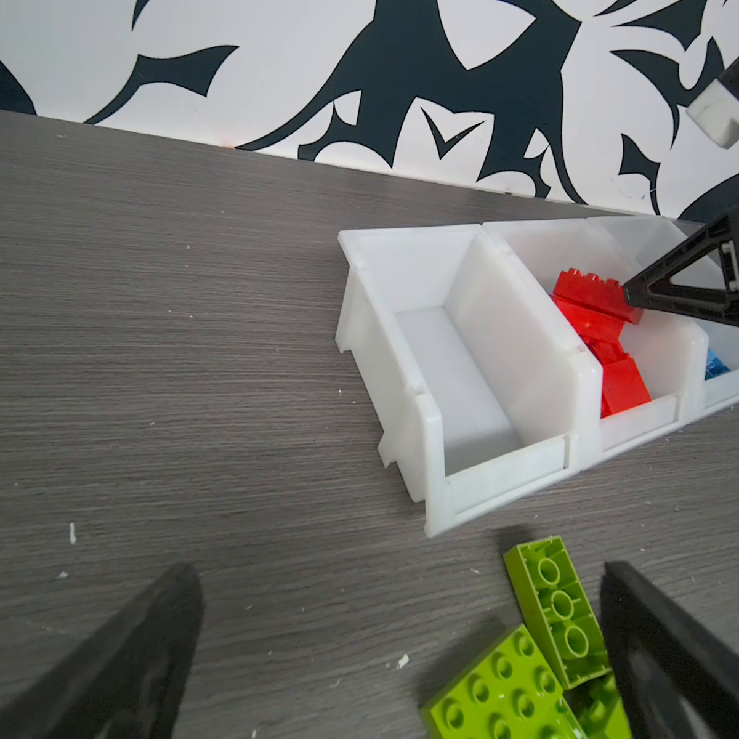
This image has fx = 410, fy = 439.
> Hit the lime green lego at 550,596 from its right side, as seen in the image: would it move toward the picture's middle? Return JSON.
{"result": "yes"}
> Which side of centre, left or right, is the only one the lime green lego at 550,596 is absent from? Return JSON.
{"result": "left"}
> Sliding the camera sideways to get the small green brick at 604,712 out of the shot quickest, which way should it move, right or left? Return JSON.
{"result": "left"}
